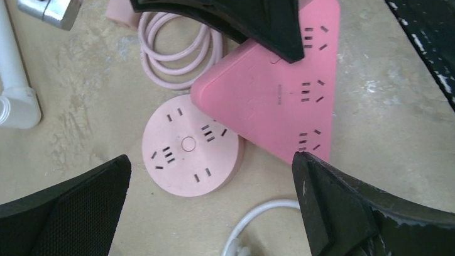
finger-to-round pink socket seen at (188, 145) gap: 0.121 metres
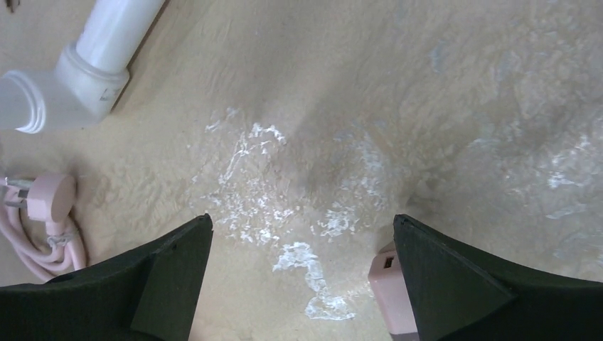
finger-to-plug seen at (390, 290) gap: 0.050 metres
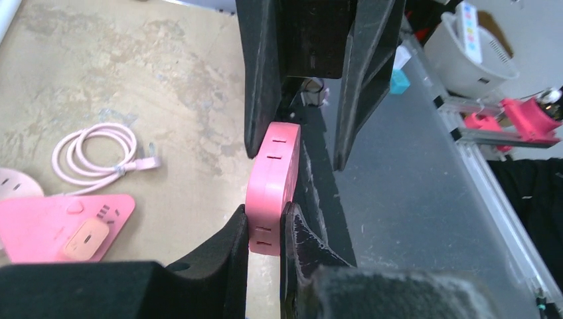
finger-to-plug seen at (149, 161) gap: 0.323 metres
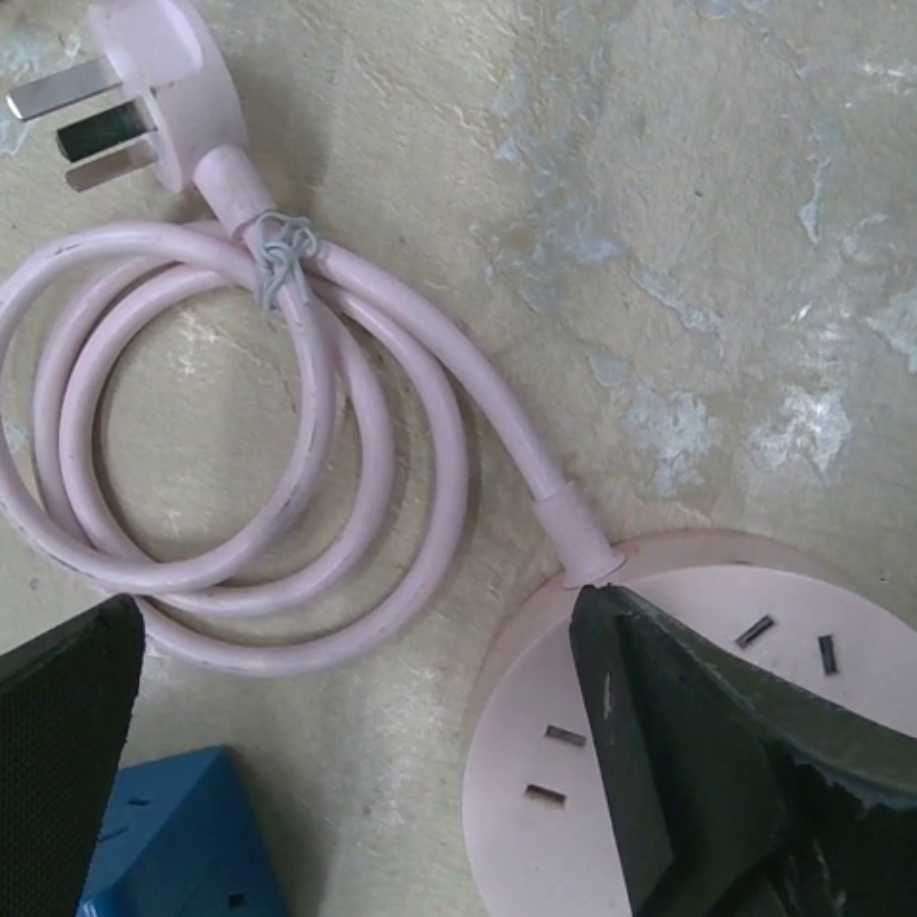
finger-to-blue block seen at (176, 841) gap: 0.067 metres
